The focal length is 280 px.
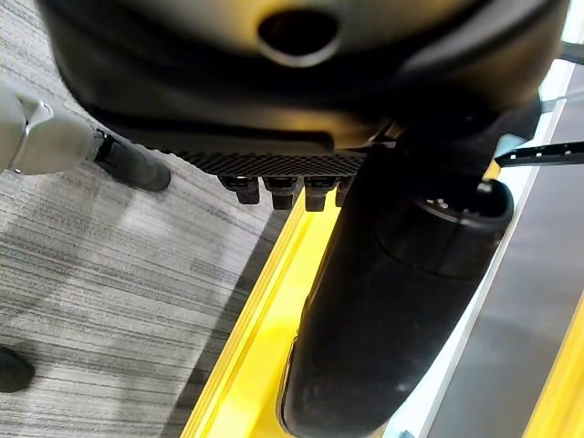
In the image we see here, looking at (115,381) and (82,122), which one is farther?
(115,381)

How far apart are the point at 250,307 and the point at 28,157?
329mm

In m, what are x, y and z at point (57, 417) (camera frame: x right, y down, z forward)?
(-0.442, 0.334, 0.484)

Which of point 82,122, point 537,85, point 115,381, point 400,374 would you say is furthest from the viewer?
point 115,381

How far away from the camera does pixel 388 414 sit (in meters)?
0.081

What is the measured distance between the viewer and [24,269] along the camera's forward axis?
0.440m

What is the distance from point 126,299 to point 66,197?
20.1 centimetres

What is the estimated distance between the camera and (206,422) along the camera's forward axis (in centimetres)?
40.7

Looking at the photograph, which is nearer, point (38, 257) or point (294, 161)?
point (294, 161)

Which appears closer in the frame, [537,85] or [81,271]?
[537,85]

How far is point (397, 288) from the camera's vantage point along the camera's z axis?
2.40 inches

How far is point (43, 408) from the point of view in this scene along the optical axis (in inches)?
18.60

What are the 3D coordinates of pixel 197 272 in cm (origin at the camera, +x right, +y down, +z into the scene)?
(-21.9, 8.5, 56.2)

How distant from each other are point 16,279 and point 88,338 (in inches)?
5.81

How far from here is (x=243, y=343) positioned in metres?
0.422

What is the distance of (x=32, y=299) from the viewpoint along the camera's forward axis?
17.69 inches

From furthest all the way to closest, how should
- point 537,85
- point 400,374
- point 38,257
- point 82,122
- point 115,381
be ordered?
1. point 115,381
2. point 38,257
3. point 82,122
4. point 400,374
5. point 537,85

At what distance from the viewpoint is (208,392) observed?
17.39 inches

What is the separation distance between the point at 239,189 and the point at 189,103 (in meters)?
0.113

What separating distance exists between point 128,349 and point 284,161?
1.978 ft

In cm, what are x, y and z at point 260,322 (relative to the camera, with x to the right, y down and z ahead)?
(-6.8, 14.1, 42.5)

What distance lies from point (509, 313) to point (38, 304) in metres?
1.054

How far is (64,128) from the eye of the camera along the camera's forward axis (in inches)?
11.49
